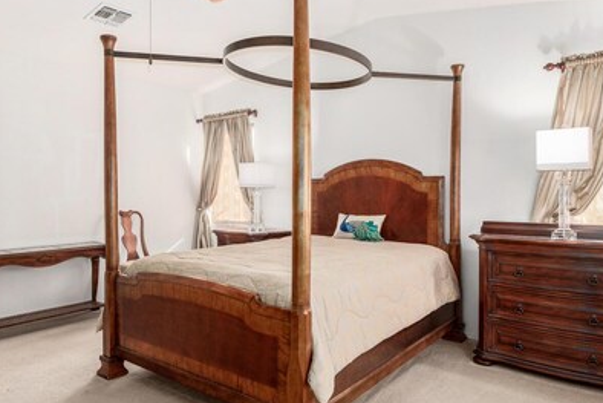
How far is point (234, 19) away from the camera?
14.0 feet

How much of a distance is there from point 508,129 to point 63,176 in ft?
14.2

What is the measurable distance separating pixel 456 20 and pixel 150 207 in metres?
3.94

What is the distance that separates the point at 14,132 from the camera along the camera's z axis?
4.20 m

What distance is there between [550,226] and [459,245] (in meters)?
0.76

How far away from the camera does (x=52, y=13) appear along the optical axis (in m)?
3.64

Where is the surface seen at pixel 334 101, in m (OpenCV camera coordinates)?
(0.35, -1.09, 4.92)

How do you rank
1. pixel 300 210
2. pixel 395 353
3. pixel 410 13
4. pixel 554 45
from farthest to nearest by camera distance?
pixel 410 13 > pixel 554 45 > pixel 395 353 > pixel 300 210

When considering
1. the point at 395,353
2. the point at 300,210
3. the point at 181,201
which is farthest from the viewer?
the point at 181,201

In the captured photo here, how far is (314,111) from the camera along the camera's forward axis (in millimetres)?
5098

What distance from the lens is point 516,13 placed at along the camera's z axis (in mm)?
3868

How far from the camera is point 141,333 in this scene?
2828mm

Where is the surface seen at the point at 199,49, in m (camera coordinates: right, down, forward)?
(-1.12, -1.65, 4.83)

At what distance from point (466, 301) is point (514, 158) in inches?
51.2

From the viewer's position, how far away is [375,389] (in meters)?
2.94

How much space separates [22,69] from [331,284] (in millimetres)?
3837

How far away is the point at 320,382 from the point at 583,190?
8.66 ft

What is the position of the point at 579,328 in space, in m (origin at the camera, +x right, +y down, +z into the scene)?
(1.79, 0.82, 3.03)

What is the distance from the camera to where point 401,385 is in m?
3.04

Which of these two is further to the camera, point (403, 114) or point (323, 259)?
point (403, 114)

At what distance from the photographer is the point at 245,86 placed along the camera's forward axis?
5.71 meters

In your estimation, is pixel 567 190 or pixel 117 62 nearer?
pixel 567 190

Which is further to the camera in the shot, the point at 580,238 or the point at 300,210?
the point at 580,238
